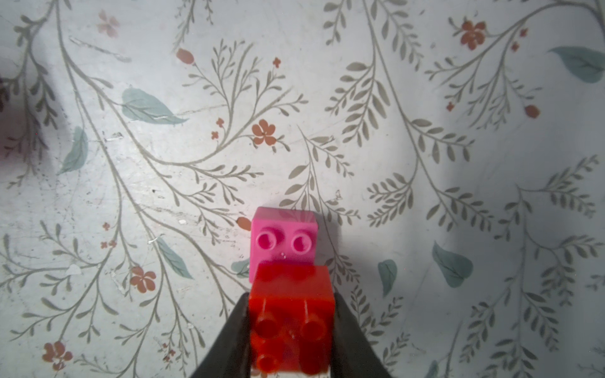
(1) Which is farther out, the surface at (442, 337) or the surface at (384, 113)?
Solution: surface at (442, 337)
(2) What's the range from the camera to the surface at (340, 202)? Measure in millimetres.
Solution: 119
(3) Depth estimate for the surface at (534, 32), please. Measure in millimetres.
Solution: 106
